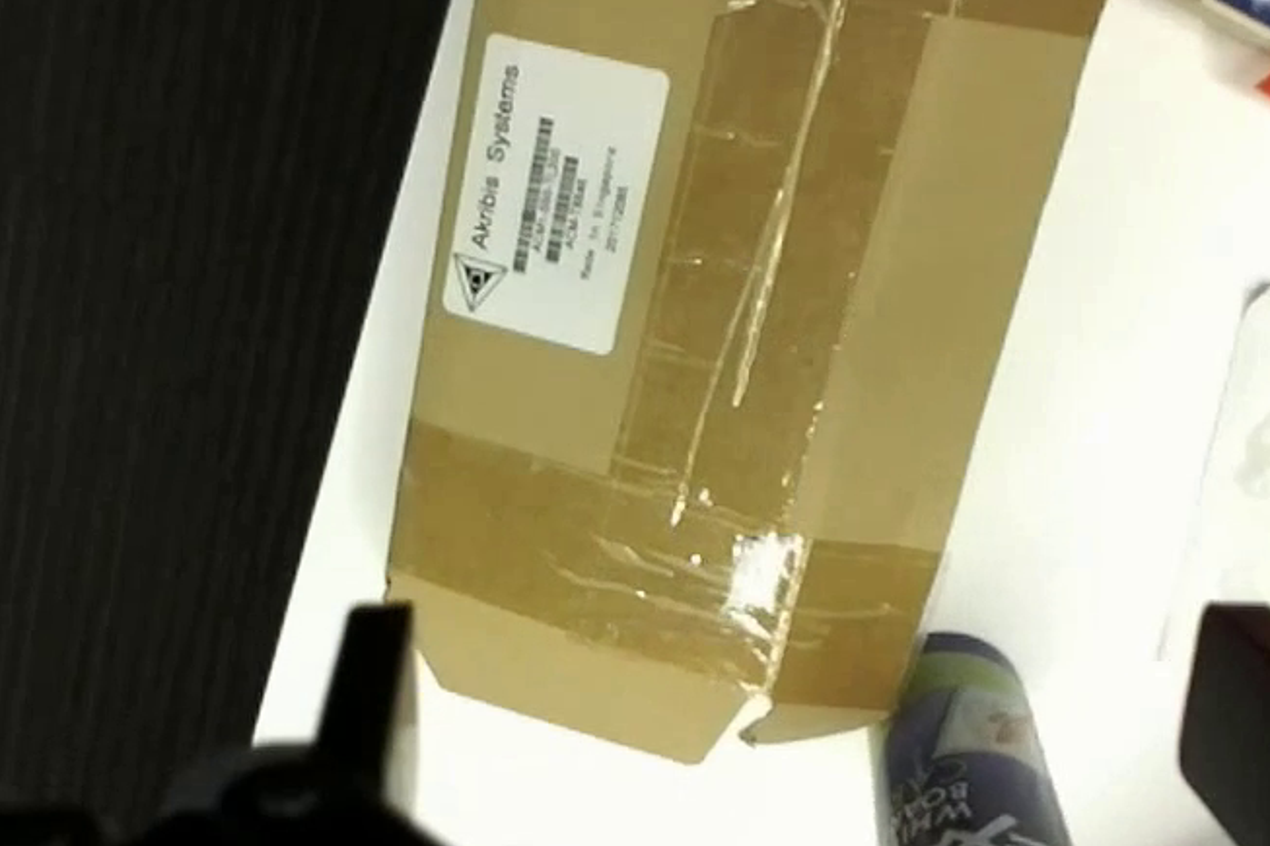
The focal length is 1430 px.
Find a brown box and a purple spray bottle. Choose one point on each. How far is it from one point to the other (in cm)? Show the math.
Brown box: pixel (730, 236), depth ≈ 37.5 cm
Purple spray bottle: pixel (983, 804), depth ≈ 35.6 cm
Offset across the image ≈ 15.7 cm
Depth offset = 37.5 - 35.6 = 1.9 cm
Distance = √(offset across the image² + depth offset²) = √(15.7² + 1.9²) = 15.8 cm
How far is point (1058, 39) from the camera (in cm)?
34.0
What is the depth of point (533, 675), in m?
0.457
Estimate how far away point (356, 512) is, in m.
0.495
